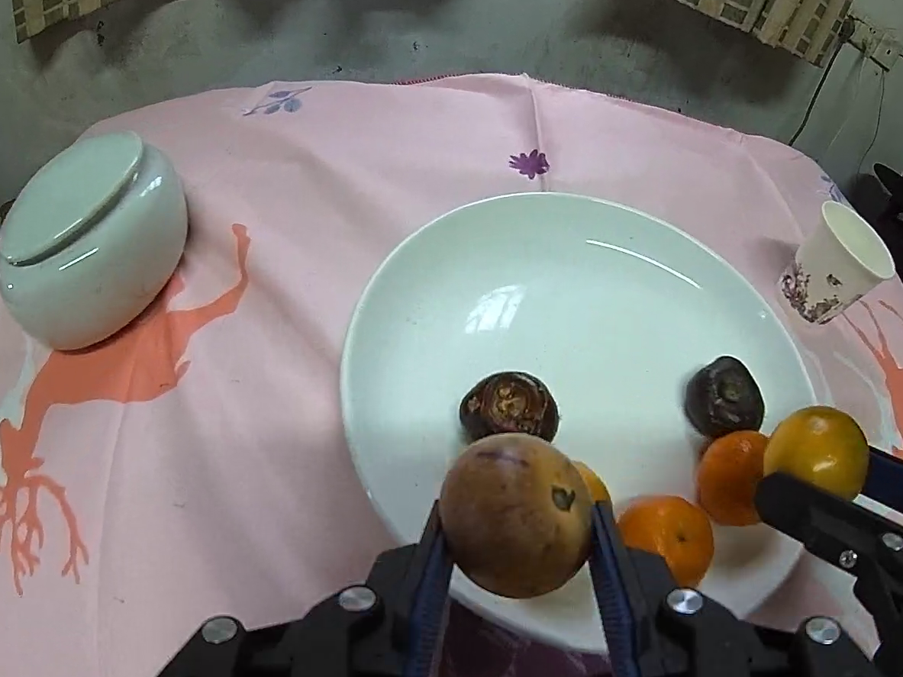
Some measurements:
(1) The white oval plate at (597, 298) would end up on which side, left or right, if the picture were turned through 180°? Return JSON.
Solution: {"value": "left"}
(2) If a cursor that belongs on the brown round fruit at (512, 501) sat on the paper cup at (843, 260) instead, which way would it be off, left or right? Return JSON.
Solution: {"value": "right"}
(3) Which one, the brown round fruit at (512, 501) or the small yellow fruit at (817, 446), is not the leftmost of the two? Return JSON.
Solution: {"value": "the small yellow fruit"}
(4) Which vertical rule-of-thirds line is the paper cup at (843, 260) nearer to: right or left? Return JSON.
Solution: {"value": "right"}
